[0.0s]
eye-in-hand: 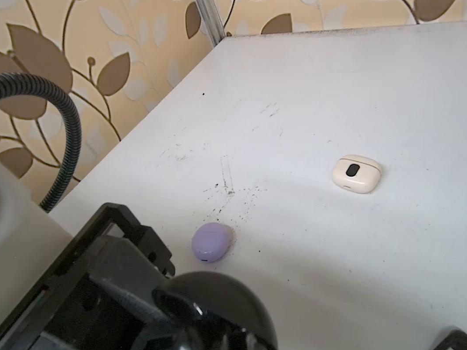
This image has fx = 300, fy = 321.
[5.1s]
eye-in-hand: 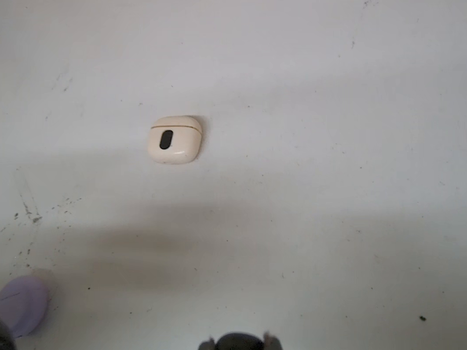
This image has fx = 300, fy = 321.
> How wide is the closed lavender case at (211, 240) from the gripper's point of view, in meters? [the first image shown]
0.052 m
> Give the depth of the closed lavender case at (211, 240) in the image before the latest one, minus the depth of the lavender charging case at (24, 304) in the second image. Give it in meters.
0.109 m
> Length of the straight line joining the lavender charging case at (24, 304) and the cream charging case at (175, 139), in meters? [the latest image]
0.189 m
